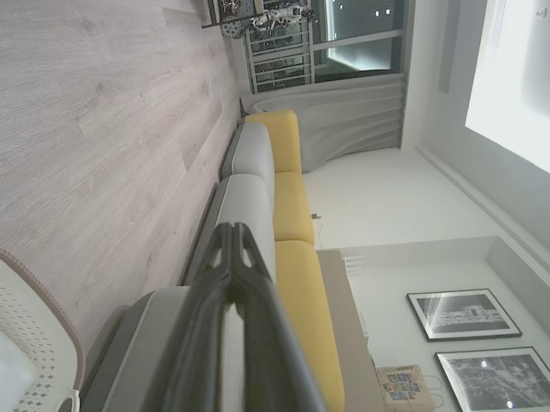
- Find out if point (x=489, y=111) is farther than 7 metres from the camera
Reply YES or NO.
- NO
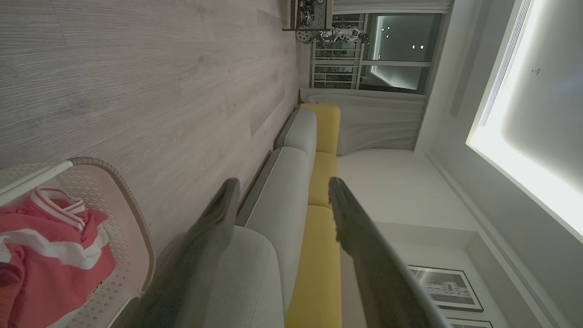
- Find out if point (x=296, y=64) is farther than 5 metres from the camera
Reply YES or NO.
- NO
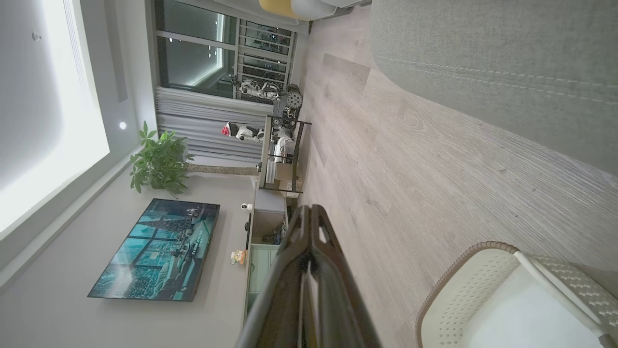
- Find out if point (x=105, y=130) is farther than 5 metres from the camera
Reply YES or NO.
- NO
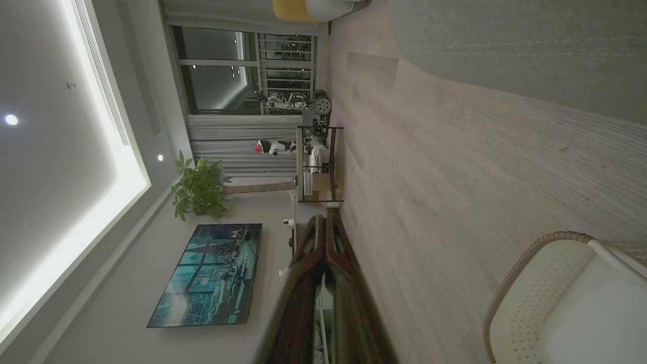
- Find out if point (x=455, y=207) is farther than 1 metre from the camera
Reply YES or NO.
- NO
